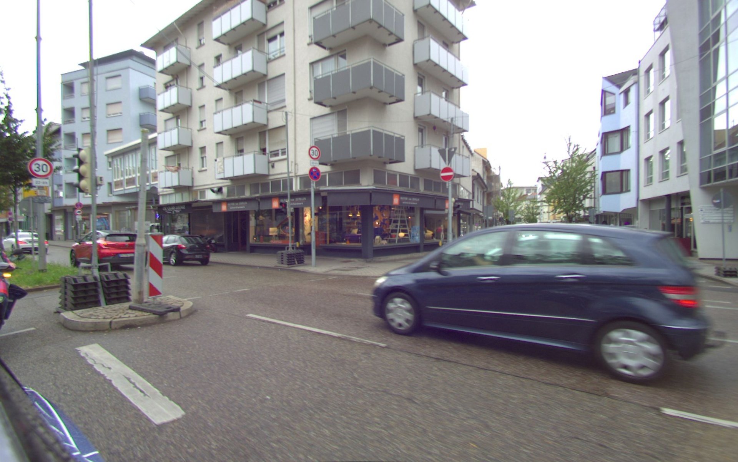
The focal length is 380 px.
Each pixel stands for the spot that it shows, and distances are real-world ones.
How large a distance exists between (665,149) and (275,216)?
25.0 m

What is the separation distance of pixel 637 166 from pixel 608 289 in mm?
31019

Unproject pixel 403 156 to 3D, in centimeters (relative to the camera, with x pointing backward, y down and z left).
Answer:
(-1793, -332, -189)

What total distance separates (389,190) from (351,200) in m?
2.03

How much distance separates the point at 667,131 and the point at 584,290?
84.0ft

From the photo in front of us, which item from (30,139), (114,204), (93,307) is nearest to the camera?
(93,307)

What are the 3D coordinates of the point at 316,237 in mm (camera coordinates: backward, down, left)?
(-20882, 415, 2575)

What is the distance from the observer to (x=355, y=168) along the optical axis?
18076 mm

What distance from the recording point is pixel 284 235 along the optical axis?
24.5 metres

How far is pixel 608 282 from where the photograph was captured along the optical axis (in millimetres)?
3872

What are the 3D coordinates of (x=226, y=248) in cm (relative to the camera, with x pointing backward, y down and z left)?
(-2515, 118, 900)

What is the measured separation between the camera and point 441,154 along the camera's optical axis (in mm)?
21034

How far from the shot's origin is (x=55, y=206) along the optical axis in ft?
152

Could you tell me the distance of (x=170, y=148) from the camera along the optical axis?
90.1 ft

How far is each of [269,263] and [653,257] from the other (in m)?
16.6

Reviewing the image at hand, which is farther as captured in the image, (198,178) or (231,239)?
(198,178)

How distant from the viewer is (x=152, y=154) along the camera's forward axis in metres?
33.5

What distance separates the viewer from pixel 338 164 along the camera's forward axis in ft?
61.6

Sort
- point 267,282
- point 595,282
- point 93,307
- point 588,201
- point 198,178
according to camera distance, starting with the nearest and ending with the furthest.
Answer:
1. point 595,282
2. point 93,307
3. point 267,282
4. point 198,178
5. point 588,201

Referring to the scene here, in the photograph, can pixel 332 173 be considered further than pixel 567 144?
No

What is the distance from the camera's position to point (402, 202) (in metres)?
18.5

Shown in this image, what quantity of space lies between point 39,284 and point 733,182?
26572 mm
